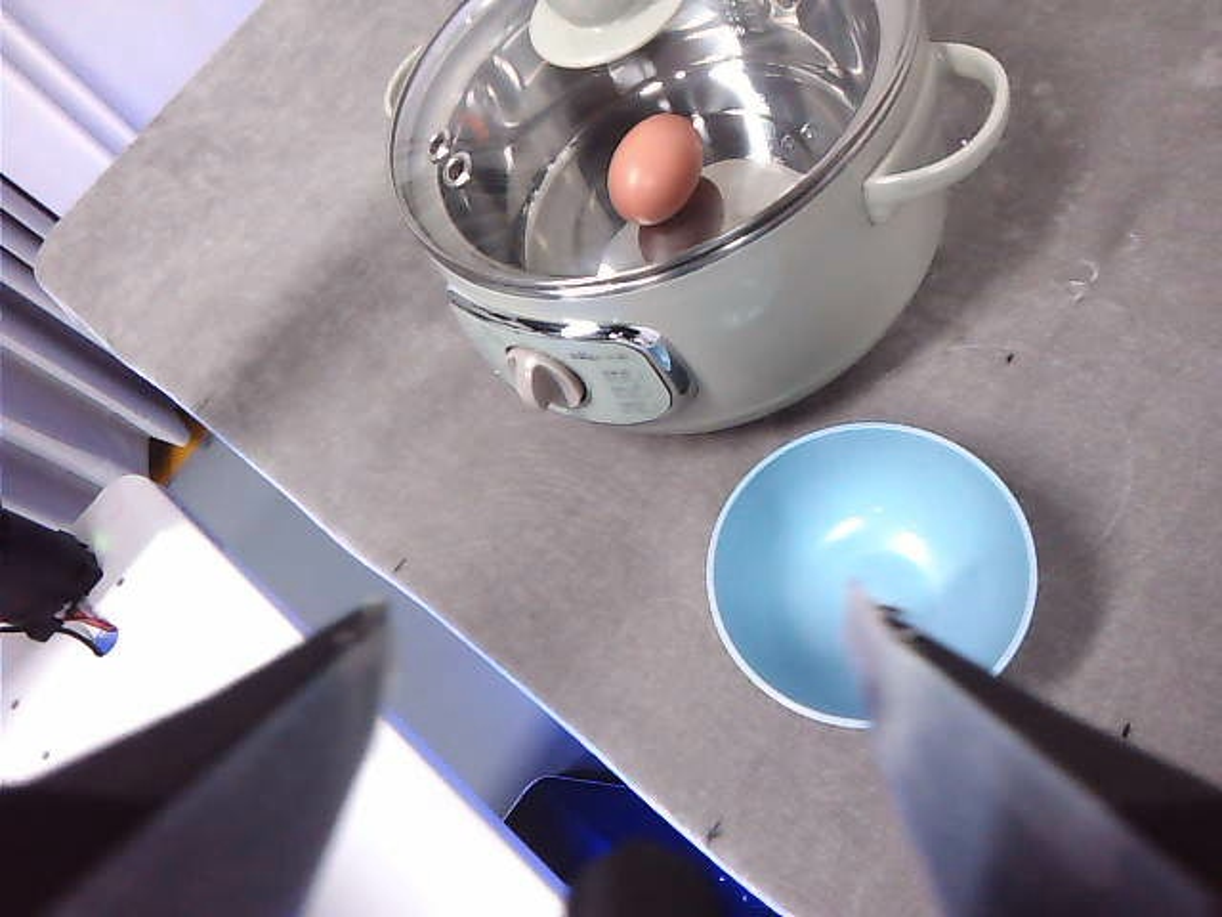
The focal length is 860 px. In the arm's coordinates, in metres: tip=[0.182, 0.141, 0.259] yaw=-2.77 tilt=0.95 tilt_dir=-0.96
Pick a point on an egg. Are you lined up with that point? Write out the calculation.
Egg: pixel (655, 169)
Going straight down, the gripper lands at: (819, 840)
Gap right in the image ≈ -0.036 m
Gap up in the image ≈ 0.285 m
Image right, in the arm's axes = (cos(yaw), sin(yaw)) = (cos(-2.77), sin(-2.77)) = (-0.932, -0.363)
Image up, in the arm's axes = (-sin(yaw), cos(yaw)) = (0.363, -0.932)
Move = gap right × image right + gap up × image up = -0.036 × (-0.932, -0.363) + 0.285 × (0.363, -0.932) = (0.137, -0.253) m
New position = tip + move = (0.182, 0.141) + (0.137, -0.253) = (0.319, -0.112) m
Length of the move = √(0.137² + (-0.253)²) = 0.288 m
Lined up (within 0.02 m)? 0.288 ≥ 0.02, so no
